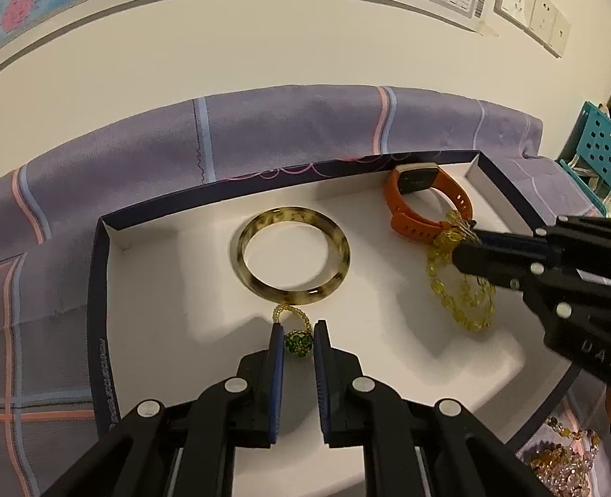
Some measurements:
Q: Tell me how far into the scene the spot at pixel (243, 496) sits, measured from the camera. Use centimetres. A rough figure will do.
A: I'd estimate 8 centimetres.
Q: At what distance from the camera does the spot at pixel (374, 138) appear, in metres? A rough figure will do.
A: About 0.26 metres.
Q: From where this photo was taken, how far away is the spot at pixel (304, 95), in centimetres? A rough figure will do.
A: It's 21 centimetres away.
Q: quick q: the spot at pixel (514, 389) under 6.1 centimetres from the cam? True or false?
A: false
